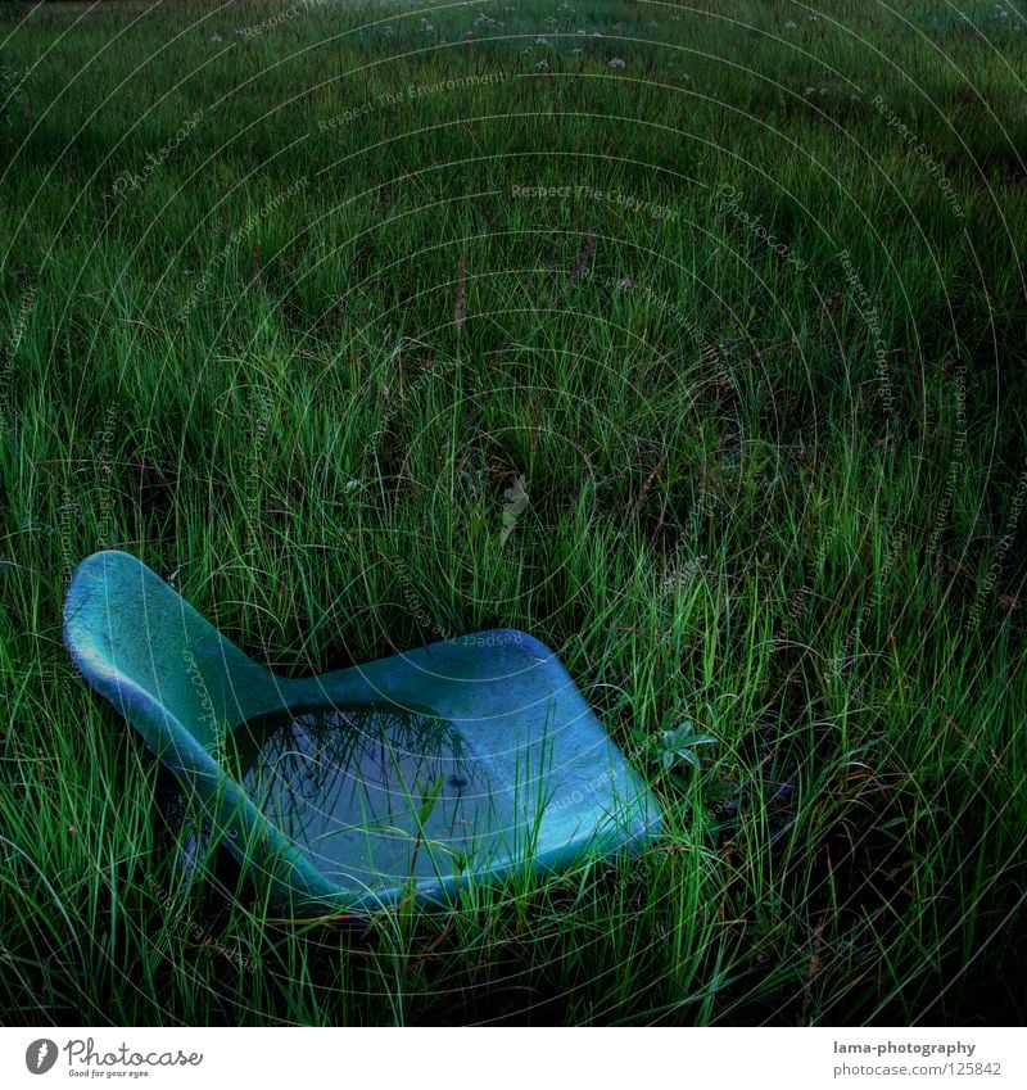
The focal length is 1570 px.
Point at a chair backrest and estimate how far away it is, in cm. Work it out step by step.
Position in the image: (159, 659)
Edges: (77, 566), (224, 738)
Apparent size = √((224 − 77)² + (738 − 566)²) = 226 px
Actual size ≈ 25.0 cm
Depth = focal length × actual size / apparent size = 1570 × 25.0 / 226 = 173.7 cm
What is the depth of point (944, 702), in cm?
180.6
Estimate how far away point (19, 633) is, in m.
1.825
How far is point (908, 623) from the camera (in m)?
1.979
